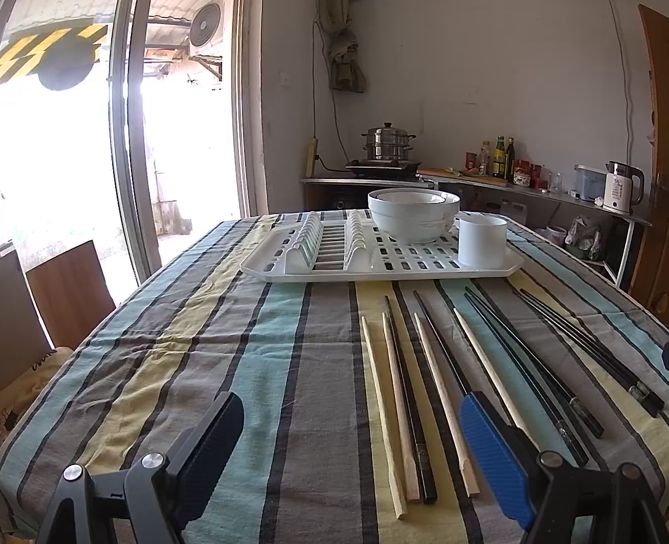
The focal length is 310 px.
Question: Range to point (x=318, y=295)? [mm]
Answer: around 358 millimeters

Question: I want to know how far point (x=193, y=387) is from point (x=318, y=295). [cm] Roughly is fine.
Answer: around 18 centimeters

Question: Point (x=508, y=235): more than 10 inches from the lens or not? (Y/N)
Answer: Y

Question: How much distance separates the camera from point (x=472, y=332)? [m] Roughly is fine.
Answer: around 0.27 meters

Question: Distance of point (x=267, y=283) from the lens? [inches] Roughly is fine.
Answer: around 16 inches

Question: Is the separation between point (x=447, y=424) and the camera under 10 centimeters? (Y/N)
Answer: N

